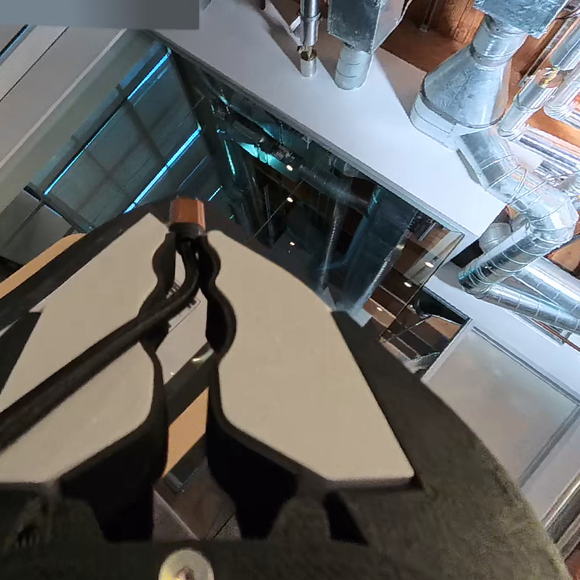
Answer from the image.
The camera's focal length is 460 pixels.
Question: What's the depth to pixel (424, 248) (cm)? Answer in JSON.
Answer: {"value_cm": 482.6}

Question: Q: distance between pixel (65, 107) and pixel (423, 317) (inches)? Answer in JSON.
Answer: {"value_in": 143.4}

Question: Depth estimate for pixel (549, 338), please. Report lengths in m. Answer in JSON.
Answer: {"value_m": 4.159}

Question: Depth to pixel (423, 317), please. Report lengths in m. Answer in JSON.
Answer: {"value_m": 4.574}

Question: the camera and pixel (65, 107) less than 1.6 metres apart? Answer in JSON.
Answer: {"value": false}

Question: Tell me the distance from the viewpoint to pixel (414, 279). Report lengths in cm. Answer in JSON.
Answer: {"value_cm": 419.0}

